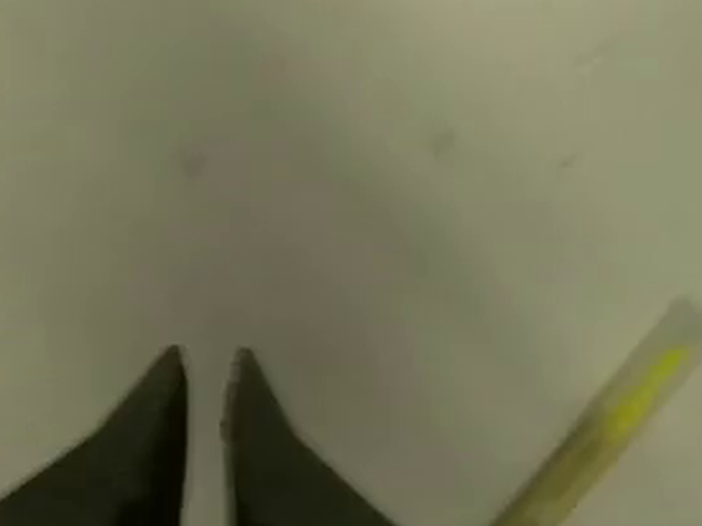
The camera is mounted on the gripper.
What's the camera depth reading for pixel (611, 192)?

25 cm.

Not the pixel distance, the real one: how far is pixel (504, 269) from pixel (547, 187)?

2 cm.

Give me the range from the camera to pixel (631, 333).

27 cm.

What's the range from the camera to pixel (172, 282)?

26 cm.

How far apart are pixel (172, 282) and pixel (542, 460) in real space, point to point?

11 cm.

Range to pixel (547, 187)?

25 cm.

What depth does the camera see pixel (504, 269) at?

26 cm.

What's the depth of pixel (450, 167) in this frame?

25 cm.

